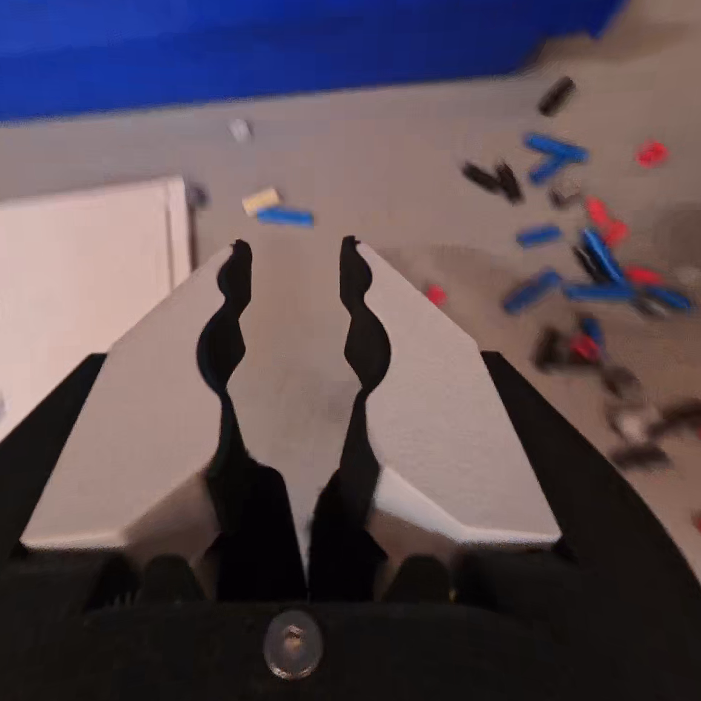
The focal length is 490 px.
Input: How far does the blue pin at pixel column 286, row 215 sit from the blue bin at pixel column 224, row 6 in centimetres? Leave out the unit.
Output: 8.0
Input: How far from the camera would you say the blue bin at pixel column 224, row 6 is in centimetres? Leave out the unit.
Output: 14.5
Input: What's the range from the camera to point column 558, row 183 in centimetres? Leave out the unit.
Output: 20.5
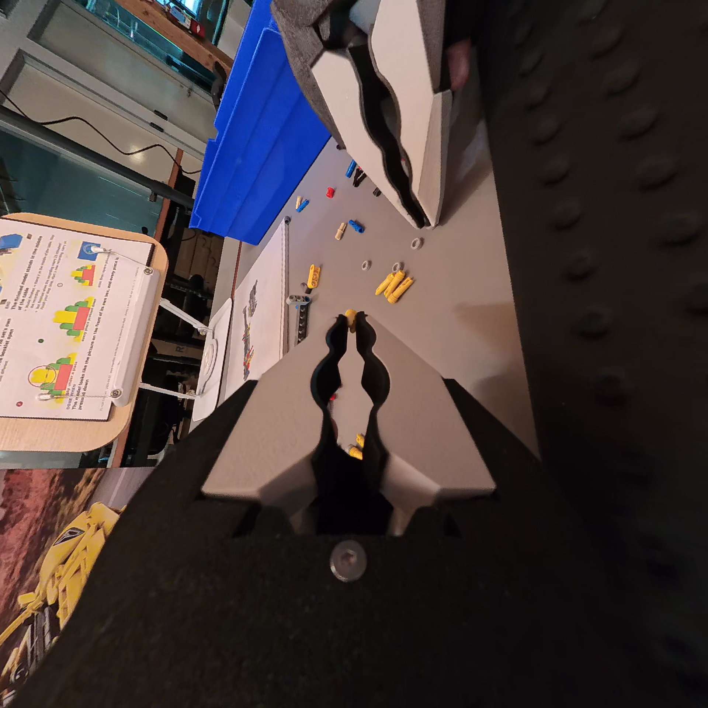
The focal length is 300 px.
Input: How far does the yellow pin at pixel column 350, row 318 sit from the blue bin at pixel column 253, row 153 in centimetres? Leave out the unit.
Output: 33.7
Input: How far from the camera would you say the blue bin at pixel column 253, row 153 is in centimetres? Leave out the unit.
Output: 36.0
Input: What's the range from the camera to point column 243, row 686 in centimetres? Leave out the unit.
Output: 3.8
